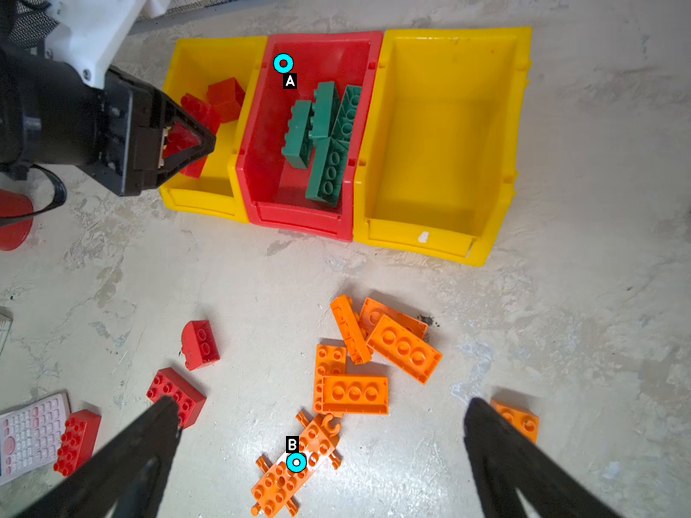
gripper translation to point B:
Left 0.8 inches / down 8.3 inches / forward 4.3 inches.
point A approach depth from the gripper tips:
12.3 inches.
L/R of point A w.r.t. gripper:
Left.
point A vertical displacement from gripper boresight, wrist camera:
Up 4.7 inches.
